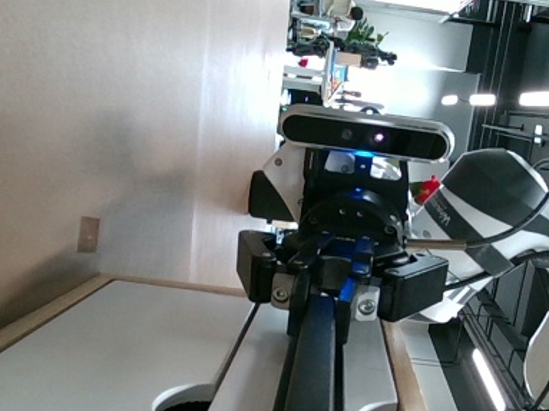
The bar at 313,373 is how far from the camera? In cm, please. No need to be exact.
18 centimetres
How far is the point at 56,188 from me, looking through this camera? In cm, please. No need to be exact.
34 centimetres
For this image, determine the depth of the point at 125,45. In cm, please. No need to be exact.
42 centimetres
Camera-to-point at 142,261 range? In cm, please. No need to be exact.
51 centimetres
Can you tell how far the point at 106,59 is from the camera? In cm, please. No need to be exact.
39 centimetres
